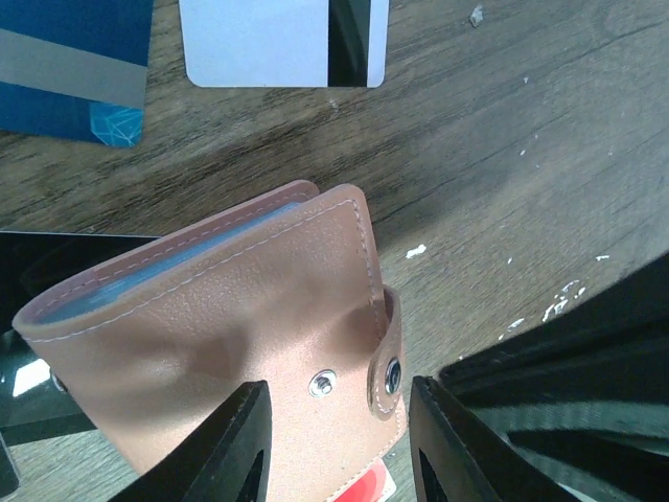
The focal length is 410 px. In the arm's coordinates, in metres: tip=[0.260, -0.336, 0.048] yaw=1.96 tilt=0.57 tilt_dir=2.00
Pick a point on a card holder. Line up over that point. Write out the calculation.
Card holder: pixel (268, 292)
Where the gripper would land: (305, 363)
Offset right in the image ≈ -0.009 m
Offset up in the image ≈ 0.023 m
Image right, in the arm's axes = (cos(yaw), sin(yaw)) = (cos(1.96), sin(1.96)) = (-0.379, 0.925)
Image up, in the arm's axes = (-sin(yaw), cos(yaw)) = (-0.925, -0.379)
Move = offset right * image right + offset up * image up = -0.009 * (-0.379, 0.925) + 0.023 * (-0.925, -0.379) = (-0.018, -0.017) m
Target = tip + move = (0.260, -0.336) + (-0.018, -0.017) = (0.242, -0.353) m
Length of the move = sqrt((-0.018)^2 + (-0.017)^2) = 0.025 m
Lined up to begin with (within 0.02 m)? 0.025 >= 0.02, so no
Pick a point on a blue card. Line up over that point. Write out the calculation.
Blue card: pixel (73, 54)
Where the gripper would land: (305, 363)
Offset right in the image ≈ -0.036 m
Offset up in the image ≈ 0.074 m
Image right, in the arm's axes = (cos(yaw), sin(yaw)) = (cos(1.96), sin(1.96)) = (-0.379, 0.925)
Image up, in the arm's axes = (-sin(yaw), cos(yaw)) = (-0.925, -0.379)
Move = offset right * image right + offset up * image up = -0.036 * (-0.379, 0.925) + 0.074 * (-0.925, -0.379) = (-0.055, -0.061) m
Target = tip + move = (0.260, -0.336) + (-0.055, -0.061) = (0.205, -0.397) m
Length of the move = sqrt((-0.055)^2 + (-0.061)^2) = 0.082 m
Lined up to begin with (within 0.02 m)? 0.082 >= 0.02, so no
